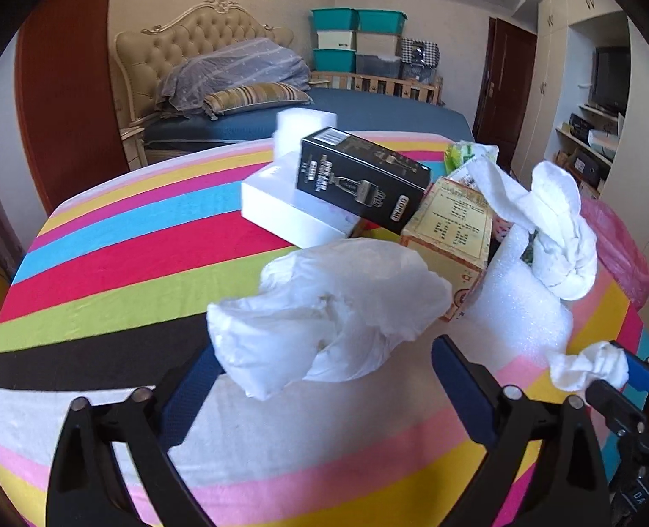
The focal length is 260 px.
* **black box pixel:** (x=363, y=180)
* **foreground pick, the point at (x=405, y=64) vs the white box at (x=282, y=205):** the white box at (x=282, y=205)
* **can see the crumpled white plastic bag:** yes
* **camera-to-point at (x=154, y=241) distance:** 20.7 centimetres
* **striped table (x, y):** (x=138, y=252)
